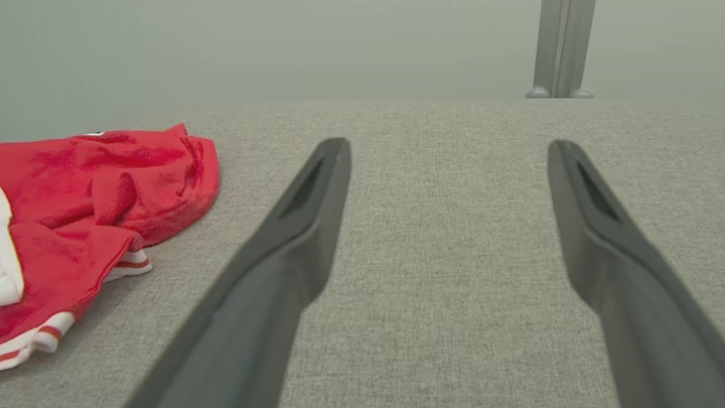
> is the camera less than 33 cm away from the spot at (324, 316)
(Y/N)
Y
> How far does the camera sit from the spot at (492, 69)? No need to be exact.
72 cm
> What distance is there between the spot at (432, 8) and the spot at (324, 316)? No need to be exact.
55 cm
> the depth at the spot at (432, 8)? No need to be exact.
68 cm
> Tell me the distance from the viewpoint to the spot at (578, 325). No need to be exact.
24 cm
> I want to know how far the spot at (535, 406) is from the spot at (578, 325). No need to be exact.
5 cm
> Which object, the spot at (124, 249) or the spot at (535, 406), has more distance to the camera?
the spot at (124, 249)
